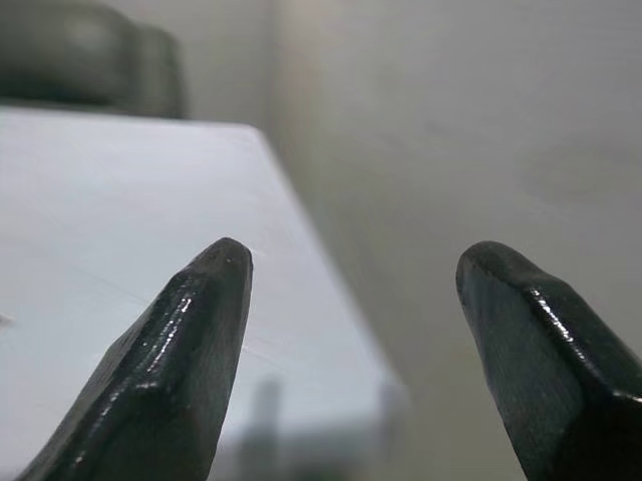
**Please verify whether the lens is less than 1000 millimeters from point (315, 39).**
Yes

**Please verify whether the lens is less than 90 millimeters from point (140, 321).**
Yes

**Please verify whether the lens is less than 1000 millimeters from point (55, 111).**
Yes

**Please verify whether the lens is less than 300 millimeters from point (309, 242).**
No

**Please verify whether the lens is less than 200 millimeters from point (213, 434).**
Yes

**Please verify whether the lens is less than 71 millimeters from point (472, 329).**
No

